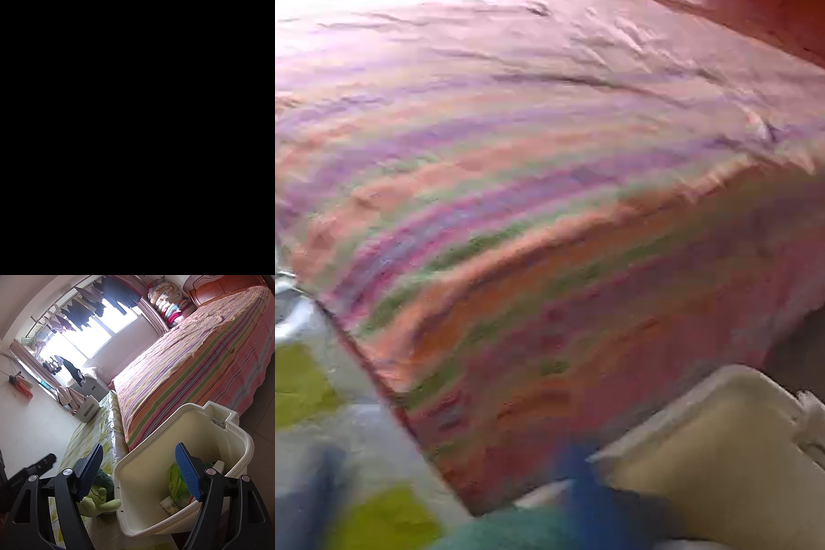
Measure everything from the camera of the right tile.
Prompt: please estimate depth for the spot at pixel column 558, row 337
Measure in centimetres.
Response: 43.3

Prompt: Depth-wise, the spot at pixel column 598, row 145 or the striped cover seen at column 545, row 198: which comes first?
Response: striped cover seen at column 545, row 198

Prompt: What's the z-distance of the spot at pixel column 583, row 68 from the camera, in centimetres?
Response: 90.3

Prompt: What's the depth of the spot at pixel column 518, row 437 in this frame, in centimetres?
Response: 43.0

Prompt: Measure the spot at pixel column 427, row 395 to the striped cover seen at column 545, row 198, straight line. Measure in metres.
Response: 0.205

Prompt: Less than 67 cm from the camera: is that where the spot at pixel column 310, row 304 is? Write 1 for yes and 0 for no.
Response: 1

